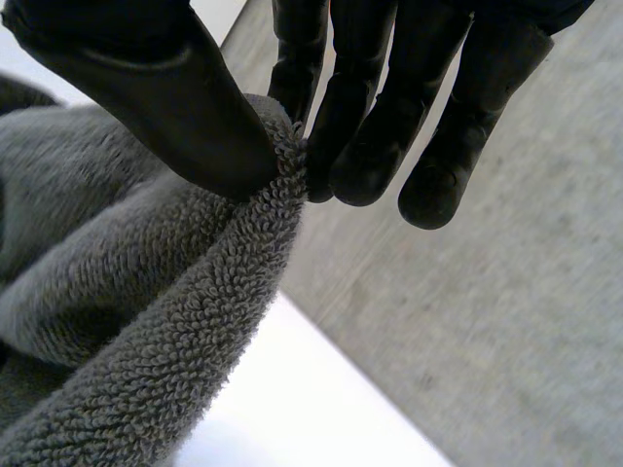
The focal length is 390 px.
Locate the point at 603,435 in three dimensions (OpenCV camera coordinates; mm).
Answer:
(406, 283, 524)

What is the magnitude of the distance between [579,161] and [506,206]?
0.378ft

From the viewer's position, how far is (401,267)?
666 millimetres

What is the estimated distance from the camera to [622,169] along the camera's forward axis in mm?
532

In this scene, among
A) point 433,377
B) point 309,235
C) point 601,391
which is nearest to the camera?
point 601,391

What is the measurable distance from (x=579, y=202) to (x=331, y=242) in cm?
39.9

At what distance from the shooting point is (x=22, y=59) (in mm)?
649

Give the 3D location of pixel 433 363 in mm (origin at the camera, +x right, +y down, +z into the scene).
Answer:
(207, 220, 631)

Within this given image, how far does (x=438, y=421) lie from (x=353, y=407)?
6.15 inches

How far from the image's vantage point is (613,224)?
533 mm

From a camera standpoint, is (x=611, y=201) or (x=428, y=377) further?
(x=428, y=377)

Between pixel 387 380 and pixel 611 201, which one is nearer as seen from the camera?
pixel 611 201

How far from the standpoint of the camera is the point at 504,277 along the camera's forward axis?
23.27 inches

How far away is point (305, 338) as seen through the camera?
2.210 feet

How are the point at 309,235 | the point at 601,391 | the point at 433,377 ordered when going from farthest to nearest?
the point at 309,235 → the point at 433,377 → the point at 601,391

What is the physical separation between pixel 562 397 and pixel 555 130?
0.392m

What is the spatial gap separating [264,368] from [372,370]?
23.4cm

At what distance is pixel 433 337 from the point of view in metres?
0.635

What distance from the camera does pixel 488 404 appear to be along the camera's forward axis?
23.24 inches

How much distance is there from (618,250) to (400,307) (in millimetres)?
322

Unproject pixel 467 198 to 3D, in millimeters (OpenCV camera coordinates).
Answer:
(260, -51, 624)

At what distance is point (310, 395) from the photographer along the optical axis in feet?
1.776

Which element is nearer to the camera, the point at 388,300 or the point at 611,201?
the point at 611,201
